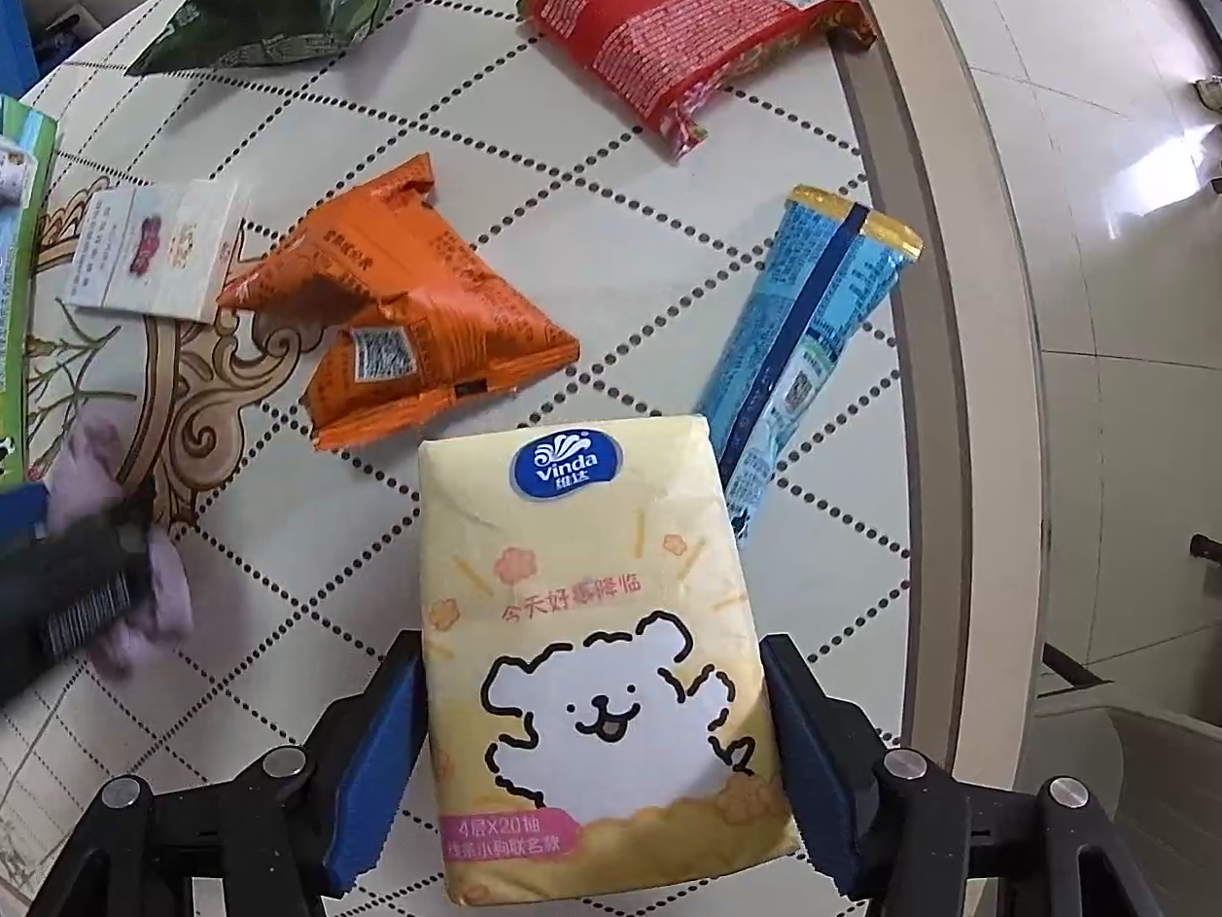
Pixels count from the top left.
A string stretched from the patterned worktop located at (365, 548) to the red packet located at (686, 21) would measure 20.1 cm.
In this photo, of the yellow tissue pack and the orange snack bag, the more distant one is the orange snack bag.
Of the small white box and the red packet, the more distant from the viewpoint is the small white box.
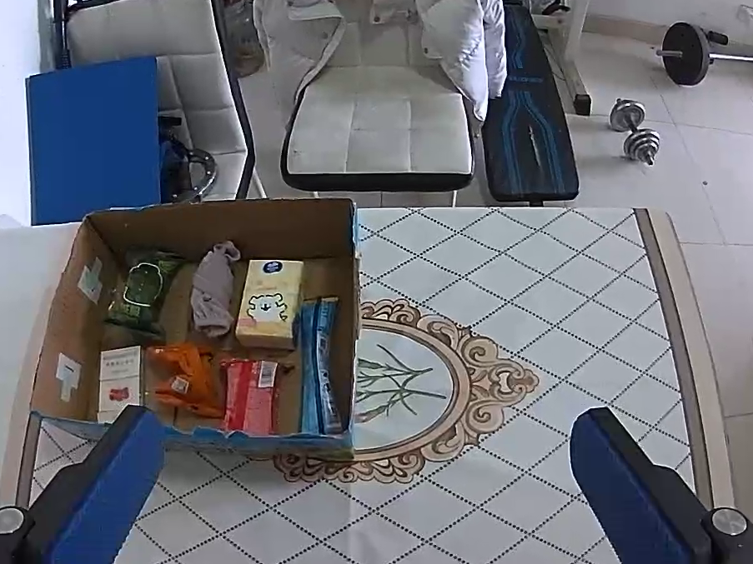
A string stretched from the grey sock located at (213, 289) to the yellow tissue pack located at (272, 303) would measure 8.2 cm.
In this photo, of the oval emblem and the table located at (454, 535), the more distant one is the oval emblem.
